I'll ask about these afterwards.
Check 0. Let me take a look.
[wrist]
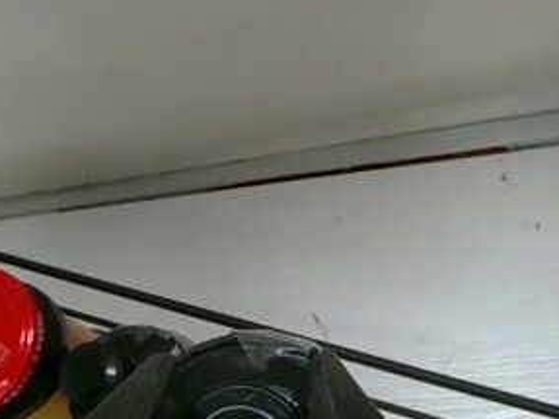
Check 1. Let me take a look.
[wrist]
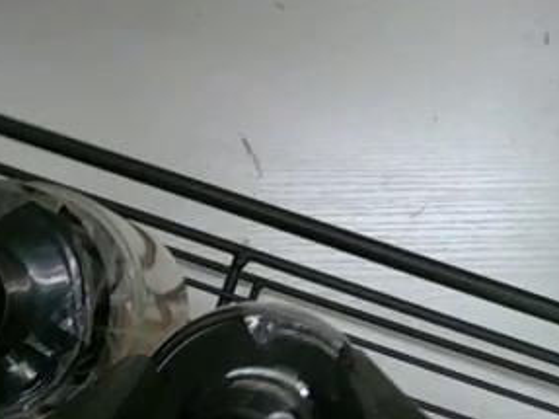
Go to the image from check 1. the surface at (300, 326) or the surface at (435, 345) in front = surface at (300, 326)
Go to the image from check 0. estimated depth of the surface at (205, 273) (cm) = 60.9
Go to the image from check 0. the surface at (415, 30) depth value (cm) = 51.9
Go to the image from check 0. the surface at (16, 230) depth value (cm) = 66.4
